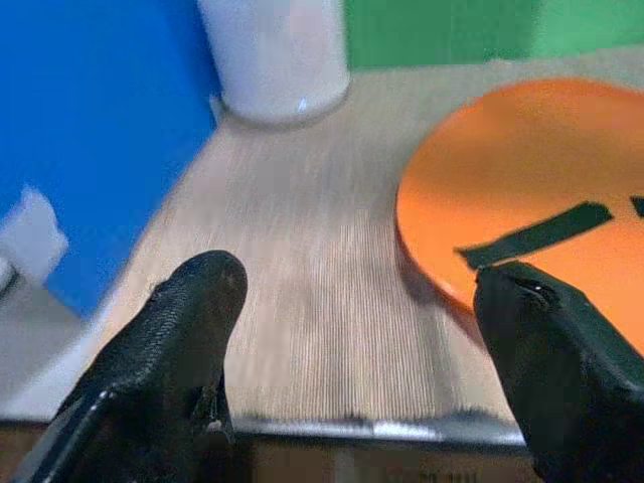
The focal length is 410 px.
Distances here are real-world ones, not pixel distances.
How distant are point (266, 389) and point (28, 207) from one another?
0.431 ft

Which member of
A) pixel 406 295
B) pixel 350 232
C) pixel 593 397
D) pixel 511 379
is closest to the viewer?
pixel 593 397

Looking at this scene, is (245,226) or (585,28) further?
(585,28)

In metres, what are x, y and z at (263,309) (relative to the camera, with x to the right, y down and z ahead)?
(-0.032, 0.036, 0.215)

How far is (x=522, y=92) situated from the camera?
31.3 cm

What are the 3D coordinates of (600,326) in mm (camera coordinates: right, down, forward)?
(44, 14, 66)

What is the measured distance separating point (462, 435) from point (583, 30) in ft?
1.229

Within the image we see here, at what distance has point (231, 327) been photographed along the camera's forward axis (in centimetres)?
9.0

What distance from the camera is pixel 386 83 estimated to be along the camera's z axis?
0.370 meters

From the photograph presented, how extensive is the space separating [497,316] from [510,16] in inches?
14.41

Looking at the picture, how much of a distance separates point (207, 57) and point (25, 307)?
0.219 metres

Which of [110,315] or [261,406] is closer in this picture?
[261,406]

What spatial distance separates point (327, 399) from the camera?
180 mm

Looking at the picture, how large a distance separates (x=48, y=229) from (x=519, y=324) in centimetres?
20.0

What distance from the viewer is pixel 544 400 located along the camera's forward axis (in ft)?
0.231

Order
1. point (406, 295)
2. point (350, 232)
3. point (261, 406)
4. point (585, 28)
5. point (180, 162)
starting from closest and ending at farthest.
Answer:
point (261, 406) → point (406, 295) → point (350, 232) → point (180, 162) → point (585, 28)

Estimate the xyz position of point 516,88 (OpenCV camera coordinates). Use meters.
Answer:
(0.148, -0.117, 0.315)

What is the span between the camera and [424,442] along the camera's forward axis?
0.167 metres

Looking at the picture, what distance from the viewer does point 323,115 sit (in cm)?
33.1

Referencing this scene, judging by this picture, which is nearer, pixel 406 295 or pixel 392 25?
pixel 406 295

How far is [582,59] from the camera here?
14.56 inches

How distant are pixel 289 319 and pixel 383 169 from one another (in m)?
0.130

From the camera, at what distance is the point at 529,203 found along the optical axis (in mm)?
244
